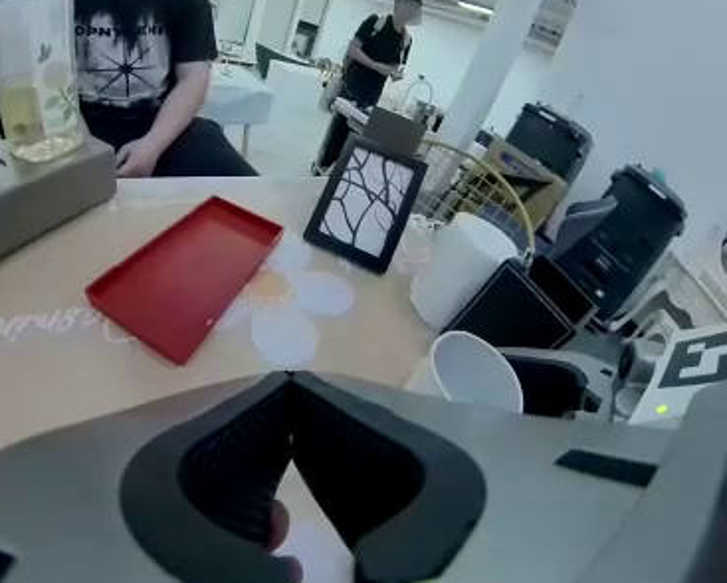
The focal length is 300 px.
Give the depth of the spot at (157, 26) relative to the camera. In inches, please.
15.0 inches
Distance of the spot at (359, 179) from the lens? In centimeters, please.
35.2 centimeters
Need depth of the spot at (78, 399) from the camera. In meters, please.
0.142 meters
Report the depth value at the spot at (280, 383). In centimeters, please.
10.0 centimeters
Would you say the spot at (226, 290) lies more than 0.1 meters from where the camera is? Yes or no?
Yes
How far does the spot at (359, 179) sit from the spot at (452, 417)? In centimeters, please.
31.7 centimeters
